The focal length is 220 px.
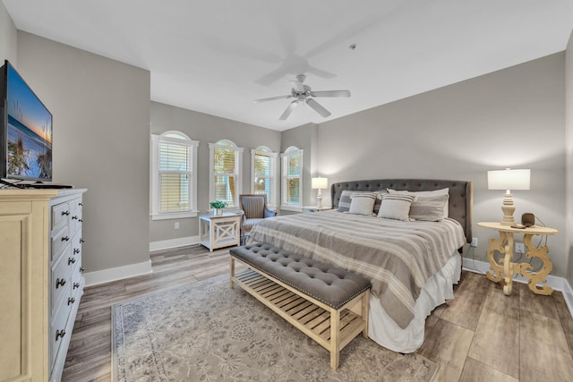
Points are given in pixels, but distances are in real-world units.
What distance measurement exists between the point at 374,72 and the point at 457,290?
2913 mm

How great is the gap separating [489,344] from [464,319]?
1.04ft

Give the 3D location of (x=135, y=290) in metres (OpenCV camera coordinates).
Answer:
(-1.73, 1.14, 2.51)

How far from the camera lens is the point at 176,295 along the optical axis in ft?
7.82

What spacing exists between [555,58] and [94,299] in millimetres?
5816

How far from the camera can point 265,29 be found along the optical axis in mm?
2174

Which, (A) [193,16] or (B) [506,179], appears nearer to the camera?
(A) [193,16]

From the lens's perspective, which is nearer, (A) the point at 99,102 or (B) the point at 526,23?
(B) the point at 526,23

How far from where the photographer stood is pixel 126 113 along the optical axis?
2.81 metres

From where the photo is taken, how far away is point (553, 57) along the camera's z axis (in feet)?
8.39

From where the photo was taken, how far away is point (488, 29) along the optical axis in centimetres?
215

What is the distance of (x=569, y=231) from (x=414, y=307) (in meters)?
2.25

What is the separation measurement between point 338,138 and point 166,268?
4125mm

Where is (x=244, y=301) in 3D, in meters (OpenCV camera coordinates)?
(-0.43, 1.15, 2.26)

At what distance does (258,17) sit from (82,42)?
2023 millimetres

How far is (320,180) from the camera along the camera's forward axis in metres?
4.85

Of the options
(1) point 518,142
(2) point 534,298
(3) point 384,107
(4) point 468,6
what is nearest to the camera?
(4) point 468,6

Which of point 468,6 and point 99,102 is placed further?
point 99,102

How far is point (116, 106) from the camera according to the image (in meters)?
2.75

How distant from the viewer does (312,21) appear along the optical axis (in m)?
2.05

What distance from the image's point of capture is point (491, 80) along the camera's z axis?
2.98m

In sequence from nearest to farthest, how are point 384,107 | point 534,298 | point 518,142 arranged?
point 534,298, point 518,142, point 384,107

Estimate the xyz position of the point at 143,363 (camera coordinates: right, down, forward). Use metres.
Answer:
(-0.97, 1.17, 1.49)
